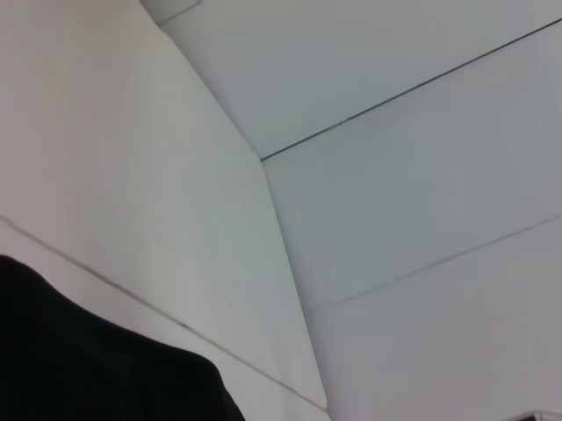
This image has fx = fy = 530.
Quick one: depth of point x=195, y=198?
=> Roughly 28.1 in.
Between point x=383, y=331 and point x=102, y=235, how far is it?
=> Looks like 24.1 in.
What depth would a depth sensor at the camera report for point x=299, y=374?
=> Its depth is about 33.0 in.
Give the depth of point x=102, y=235 relative to the camera.
=> Somewhere near 18.2 in.
farther from camera: point x=383, y=331 or point x=105, y=319?
=> Point x=383, y=331 is more distant.
How far does point x=325, y=306 lie from the point of view of this shot?
=> Close to 39.7 in.
